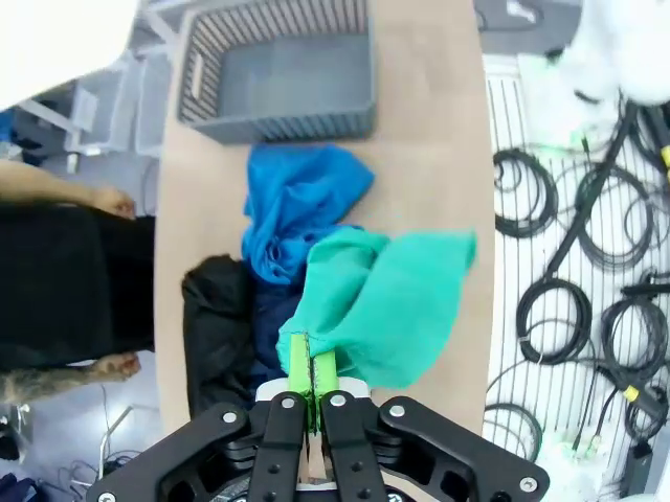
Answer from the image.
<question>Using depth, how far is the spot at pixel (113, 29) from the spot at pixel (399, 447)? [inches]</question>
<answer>About 40.6in.</answer>
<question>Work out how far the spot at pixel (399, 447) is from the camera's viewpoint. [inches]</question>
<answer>The camera is 3.8in from the spot at pixel (399, 447).</answer>
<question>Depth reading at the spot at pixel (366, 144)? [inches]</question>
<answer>23.7in or so.</answer>
